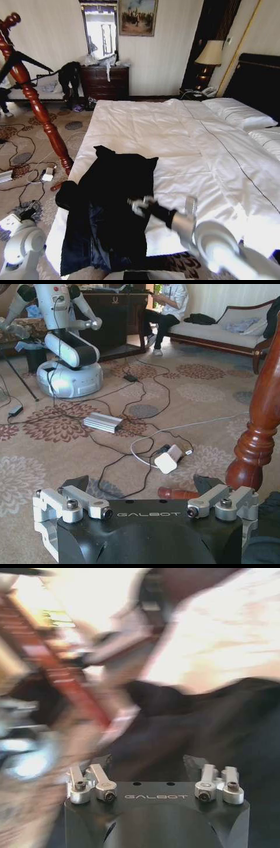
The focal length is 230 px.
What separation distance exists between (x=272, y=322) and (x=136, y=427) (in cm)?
199.7

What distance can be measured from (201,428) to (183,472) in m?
0.516

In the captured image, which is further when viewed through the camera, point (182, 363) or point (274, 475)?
point (182, 363)

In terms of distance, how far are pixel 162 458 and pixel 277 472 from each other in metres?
0.664

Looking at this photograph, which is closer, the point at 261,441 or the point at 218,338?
the point at 261,441

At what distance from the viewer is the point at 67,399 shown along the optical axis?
77.74 inches

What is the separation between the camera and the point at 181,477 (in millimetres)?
1236

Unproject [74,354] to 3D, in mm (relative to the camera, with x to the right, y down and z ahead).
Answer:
(-514, -546, 1783)

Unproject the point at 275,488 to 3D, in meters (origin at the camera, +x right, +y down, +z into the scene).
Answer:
(0.696, 0.332, 1.202)

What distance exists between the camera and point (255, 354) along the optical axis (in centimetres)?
272.3

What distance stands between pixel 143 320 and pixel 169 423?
7.049ft

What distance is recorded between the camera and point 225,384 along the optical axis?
2.468 meters

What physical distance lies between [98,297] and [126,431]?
181.0 centimetres

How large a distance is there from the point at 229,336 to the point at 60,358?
2.093m

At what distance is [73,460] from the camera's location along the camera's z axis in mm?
1305

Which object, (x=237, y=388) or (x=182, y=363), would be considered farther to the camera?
(x=182, y=363)

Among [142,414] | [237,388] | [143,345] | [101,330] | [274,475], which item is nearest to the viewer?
[274,475]

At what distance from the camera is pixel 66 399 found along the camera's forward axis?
6.511 feet

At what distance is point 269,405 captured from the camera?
614mm

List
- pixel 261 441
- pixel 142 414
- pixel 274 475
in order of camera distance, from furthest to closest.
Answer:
pixel 142 414 → pixel 274 475 → pixel 261 441

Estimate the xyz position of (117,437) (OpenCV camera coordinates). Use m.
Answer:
(-0.154, 0.091, 1.527)

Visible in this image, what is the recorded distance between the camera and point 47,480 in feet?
3.802

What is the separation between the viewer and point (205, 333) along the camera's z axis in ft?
10.162
